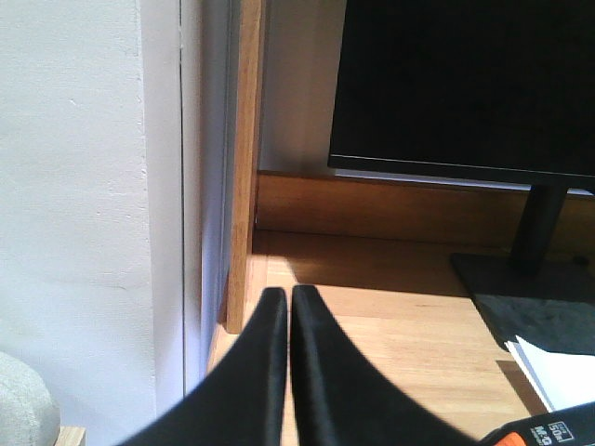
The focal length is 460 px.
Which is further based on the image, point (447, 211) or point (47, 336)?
point (447, 211)

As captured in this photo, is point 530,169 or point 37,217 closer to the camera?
point 37,217

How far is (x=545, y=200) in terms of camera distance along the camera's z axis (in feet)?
1.734

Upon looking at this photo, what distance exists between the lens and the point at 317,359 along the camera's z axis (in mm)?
84

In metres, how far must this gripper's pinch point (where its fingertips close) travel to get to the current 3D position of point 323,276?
0.419

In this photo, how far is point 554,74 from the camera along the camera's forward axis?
392 mm

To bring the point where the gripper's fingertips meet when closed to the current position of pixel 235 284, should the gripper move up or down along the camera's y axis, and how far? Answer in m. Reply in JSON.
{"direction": "down", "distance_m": 0.040}

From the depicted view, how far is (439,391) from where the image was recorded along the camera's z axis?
387mm

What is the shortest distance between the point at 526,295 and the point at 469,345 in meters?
0.126

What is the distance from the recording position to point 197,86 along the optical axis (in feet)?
1.487

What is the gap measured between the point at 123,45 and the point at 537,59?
32.8 centimetres

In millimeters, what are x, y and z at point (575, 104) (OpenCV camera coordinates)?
(249, -88, 401)

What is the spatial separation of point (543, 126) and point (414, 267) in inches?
8.97

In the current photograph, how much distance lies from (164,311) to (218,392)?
15.16 inches

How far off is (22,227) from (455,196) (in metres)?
0.494

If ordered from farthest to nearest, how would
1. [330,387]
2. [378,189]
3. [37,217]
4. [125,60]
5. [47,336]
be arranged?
[378,189] → [47,336] → [37,217] → [125,60] → [330,387]

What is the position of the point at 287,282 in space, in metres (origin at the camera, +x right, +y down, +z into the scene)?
(0.003, 0.085, 0.515)

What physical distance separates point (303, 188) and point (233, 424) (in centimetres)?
55.1

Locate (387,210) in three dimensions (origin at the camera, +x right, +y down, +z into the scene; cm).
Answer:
(13.7, 0.5, 62.1)

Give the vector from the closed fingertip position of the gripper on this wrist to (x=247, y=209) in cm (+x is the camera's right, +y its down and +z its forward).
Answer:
(-3.1, -2.8, 26.3)

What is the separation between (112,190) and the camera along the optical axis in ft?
1.203

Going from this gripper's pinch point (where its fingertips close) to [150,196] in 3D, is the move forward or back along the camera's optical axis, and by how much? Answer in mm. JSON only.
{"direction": "forward", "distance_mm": 253}

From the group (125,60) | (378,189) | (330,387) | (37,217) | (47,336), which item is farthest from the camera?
(378,189)

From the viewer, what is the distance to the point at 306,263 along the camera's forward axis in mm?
557

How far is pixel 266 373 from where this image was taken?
0.079 m

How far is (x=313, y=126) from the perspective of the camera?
62.5 cm

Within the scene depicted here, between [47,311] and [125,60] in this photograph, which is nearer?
[125,60]
